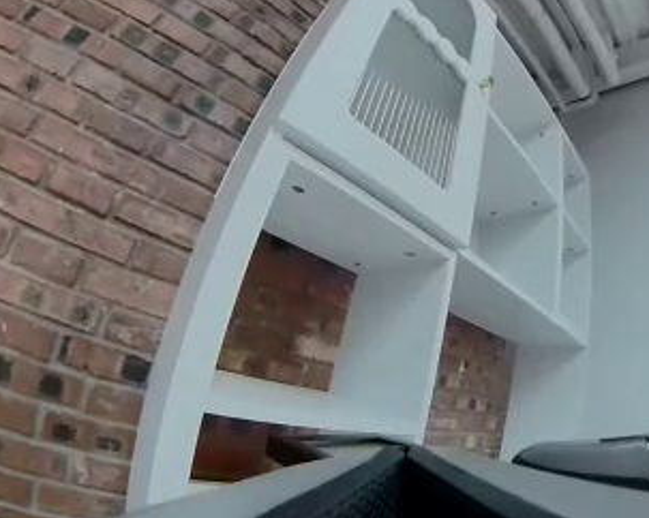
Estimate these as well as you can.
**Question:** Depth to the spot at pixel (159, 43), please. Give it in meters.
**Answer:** 0.551 meters from the camera.

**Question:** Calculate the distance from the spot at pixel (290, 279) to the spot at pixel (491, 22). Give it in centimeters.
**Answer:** Around 72.3 centimeters.

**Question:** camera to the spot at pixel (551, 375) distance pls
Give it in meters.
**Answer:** 0.778 meters, roughly.

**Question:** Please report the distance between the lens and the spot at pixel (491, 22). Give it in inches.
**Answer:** I'd say 23.2 inches.

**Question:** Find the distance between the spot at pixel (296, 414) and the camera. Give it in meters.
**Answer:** I'd say 0.283 meters.

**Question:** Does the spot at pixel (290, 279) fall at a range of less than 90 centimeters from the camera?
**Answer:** Yes.

